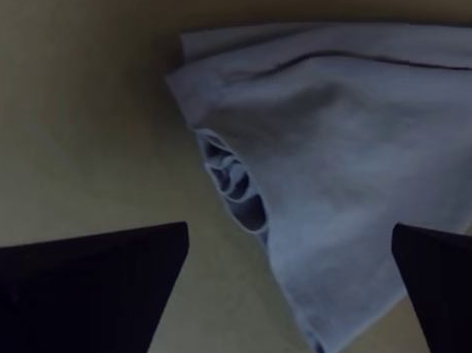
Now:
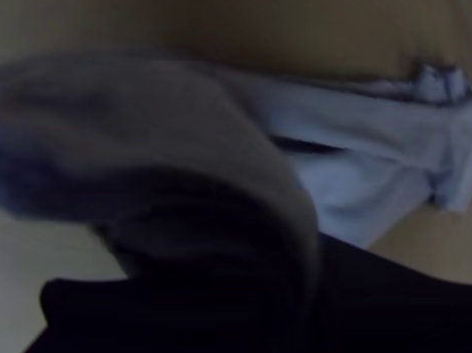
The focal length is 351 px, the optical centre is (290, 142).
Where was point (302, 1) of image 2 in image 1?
[230, 24]
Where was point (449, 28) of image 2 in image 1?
out of view
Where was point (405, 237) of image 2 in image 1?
out of view
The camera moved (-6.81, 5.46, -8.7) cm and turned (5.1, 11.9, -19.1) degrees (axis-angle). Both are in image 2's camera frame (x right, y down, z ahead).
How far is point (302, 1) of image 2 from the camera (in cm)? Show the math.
Same point in image 1: (230, 24)
Lens distortion: too large to triangulate
Depth ≈ 29.5 cm
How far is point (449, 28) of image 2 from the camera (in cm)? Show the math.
Same point in image 1: out of view, so can't triangulate
Depth ≈ 53.9 cm
